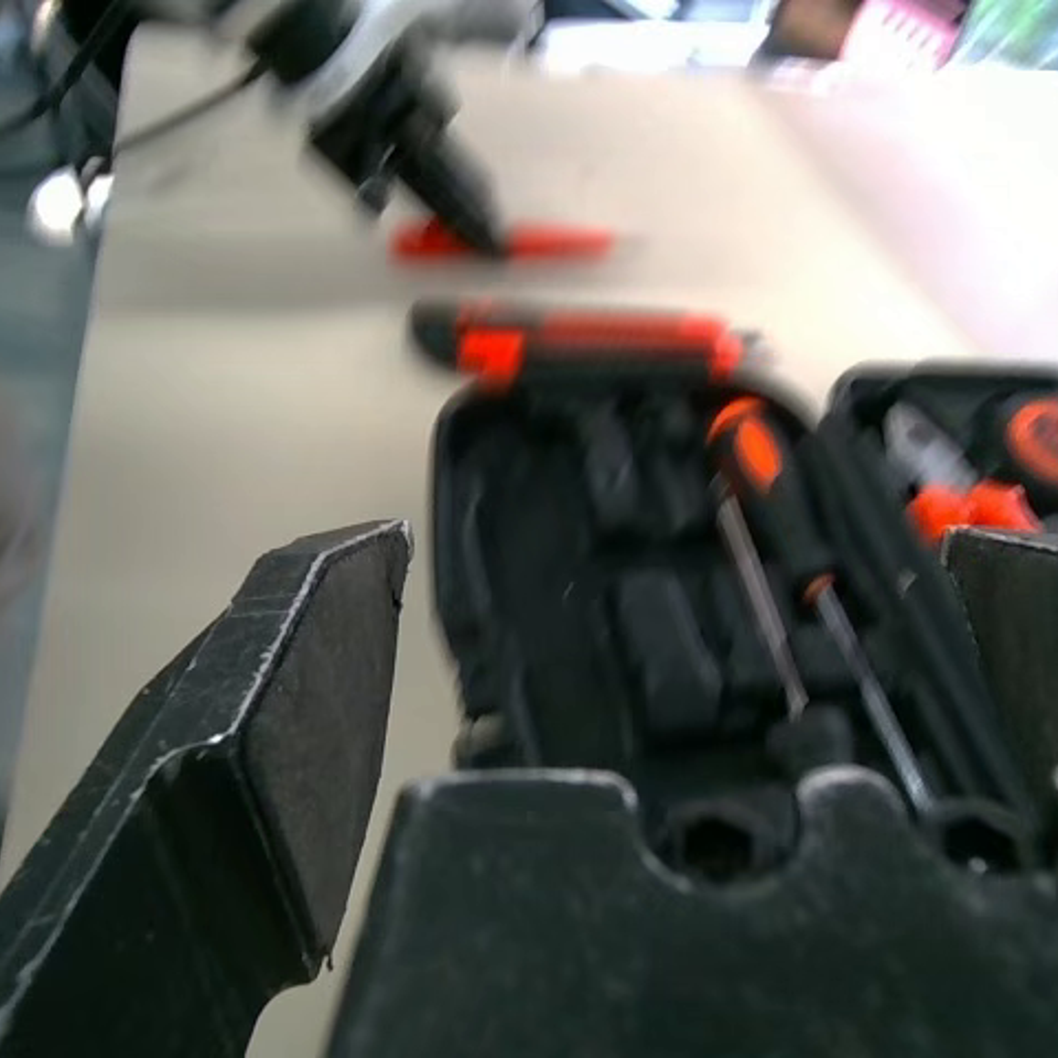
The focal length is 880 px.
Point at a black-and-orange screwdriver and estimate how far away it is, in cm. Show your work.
Position in the image: (508, 342)
Edge pixels: (415, 340), (743, 360)
Span in the image = √((743 - 415)² + (360 - 340)²) = 329 px
True span ≈ 12.9 cm
Distance from the camera = focal length · true span / span in the image = 880 · 12.9 / 329 = 34.5 cm
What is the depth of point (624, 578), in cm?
26.3
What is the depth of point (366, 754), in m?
0.083
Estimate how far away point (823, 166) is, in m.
0.499
